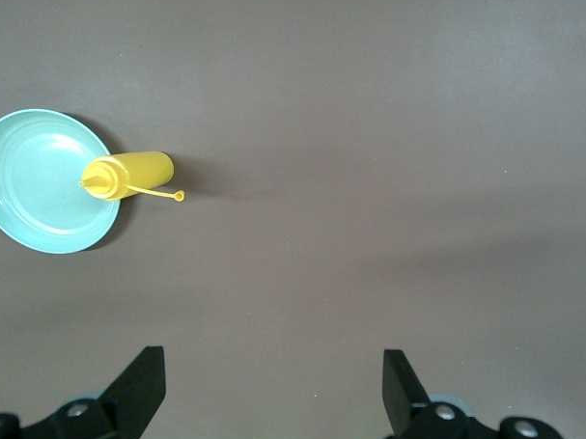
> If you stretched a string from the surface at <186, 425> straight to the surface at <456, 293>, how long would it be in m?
Approximately 0.490 metres
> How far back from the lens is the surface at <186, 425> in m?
Approximately 0.626 metres
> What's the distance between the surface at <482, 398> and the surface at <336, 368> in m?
Approximately 0.246 metres
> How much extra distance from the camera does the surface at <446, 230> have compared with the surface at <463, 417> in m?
Approximately 0.433 metres
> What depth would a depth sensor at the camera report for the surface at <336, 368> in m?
Approximately 0.591 metres
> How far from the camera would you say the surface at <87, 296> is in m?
Approximately 0.579 metres
